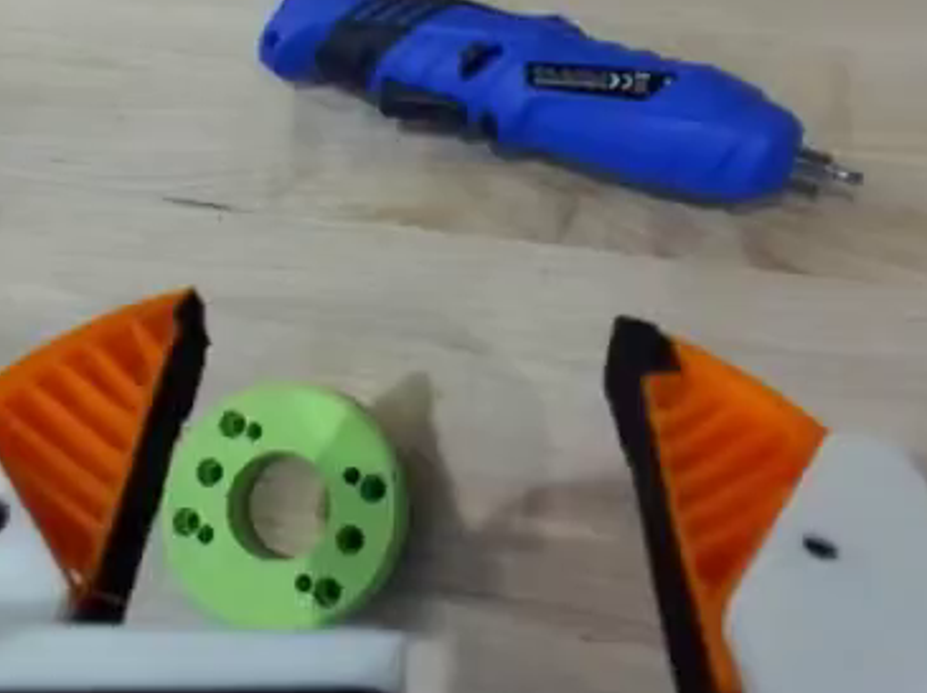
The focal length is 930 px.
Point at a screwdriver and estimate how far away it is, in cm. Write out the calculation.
Pixel: (542, 79)
Edges: (267, 20), (838, 163)
Apparent size = √((838 − 267)² + (163 − 20)²) = 589 px
True size ≈ 22.0 cm
Depth = focal length × true size / apparent size = 930 × 22.0 / 589 = 34.7 cm
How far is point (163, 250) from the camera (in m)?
0.382
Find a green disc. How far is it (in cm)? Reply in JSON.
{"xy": [280, 508], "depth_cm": 34.4}
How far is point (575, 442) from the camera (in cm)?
33.4
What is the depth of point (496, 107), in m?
0.335
